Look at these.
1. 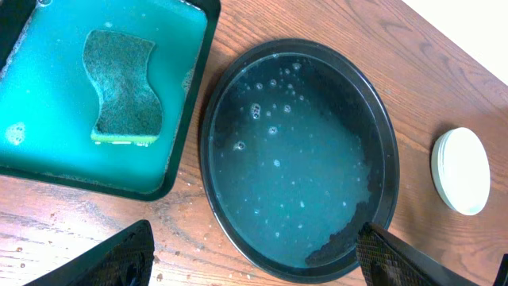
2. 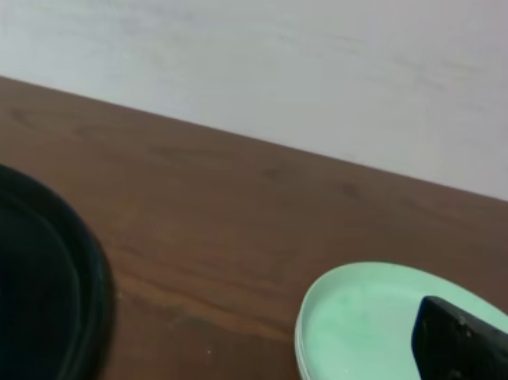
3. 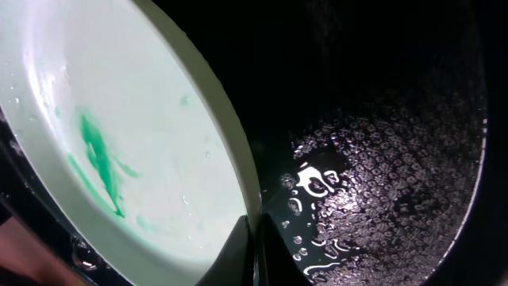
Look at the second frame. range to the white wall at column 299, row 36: 55 centimeters
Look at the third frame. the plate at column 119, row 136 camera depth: 14 centimeters
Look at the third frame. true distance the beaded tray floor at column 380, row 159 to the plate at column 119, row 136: 13 centimeters
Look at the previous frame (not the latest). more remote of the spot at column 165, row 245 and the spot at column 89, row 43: the spot at column 89, row 43
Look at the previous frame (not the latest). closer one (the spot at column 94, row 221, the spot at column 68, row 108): the spot at column 94, row 221
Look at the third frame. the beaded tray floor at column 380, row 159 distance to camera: 11 centimeters
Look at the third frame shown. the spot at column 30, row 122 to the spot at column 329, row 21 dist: 18 centimeters
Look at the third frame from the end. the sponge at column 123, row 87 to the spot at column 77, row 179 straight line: 10 centimeters
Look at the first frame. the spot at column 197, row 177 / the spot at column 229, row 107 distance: 10 centimeters
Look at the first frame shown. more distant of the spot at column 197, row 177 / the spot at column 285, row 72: the spot at column 285, row 72
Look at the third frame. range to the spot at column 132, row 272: 17 centimeters
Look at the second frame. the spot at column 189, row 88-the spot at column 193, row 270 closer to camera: the spot at column 193, row 270
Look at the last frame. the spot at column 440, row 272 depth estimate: 12 centimeters
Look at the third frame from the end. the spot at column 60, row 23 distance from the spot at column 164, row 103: 13 centimeters
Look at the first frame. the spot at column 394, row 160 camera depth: 46 centimeters
